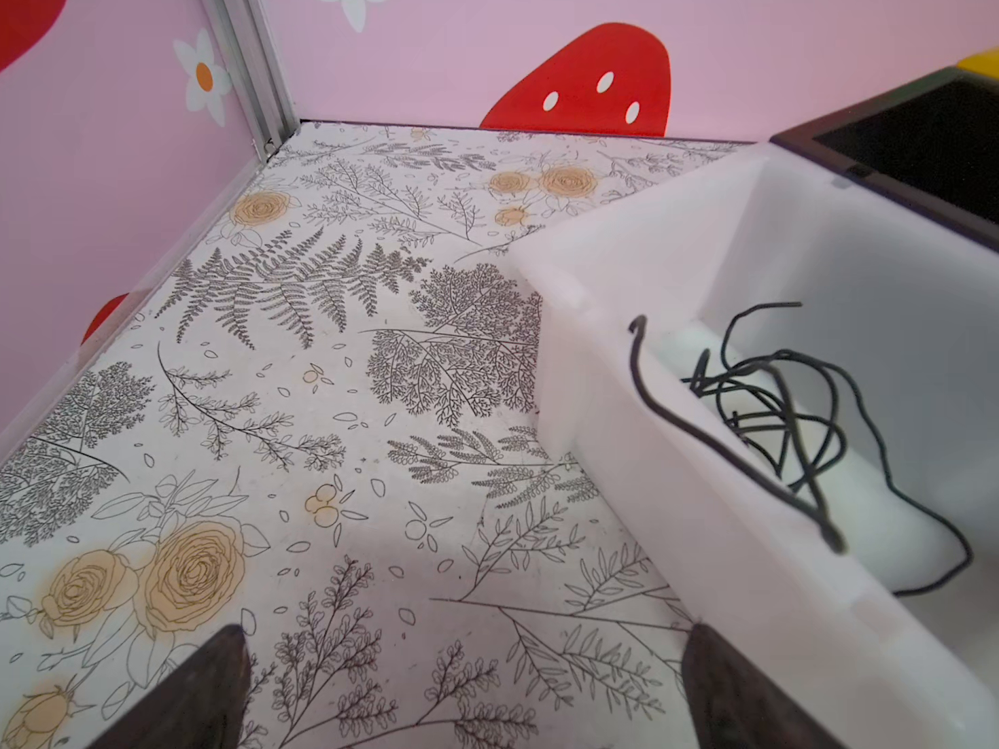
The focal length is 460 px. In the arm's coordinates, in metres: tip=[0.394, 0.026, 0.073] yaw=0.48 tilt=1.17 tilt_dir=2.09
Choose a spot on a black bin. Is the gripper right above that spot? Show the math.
Black bin: at (992, 164)
Spot straight below the gripper: (479, 704)
Error right in the picture ≈ 0.239 m
Error up in the picture ≈ 0.181 m
Picture right, in the arm's axes = (cos(yaw), sin(yaw)) = (cos(0.48), sin(0.48)) = (0.887, 0.462)
Picture up, in the arm's axes = (-sin(yaw), cos(yaw)) = (-0.462, 0.887)
Move = error right · picture right + error up · picture up = 0.239 · (0.887, 0.462) + 0.181 · (-0.462, 0.887) = (0.128, 0.271) m
Goal = tip + move = (0.394, 0.026) + (0.128, 0.271) = (0.522, 0.297) m
Length of the move = √(0.128² + 0.271²) = 0.300 m
Lined up (within 0.02 m)? 0.300 ≥ 0.02, so no
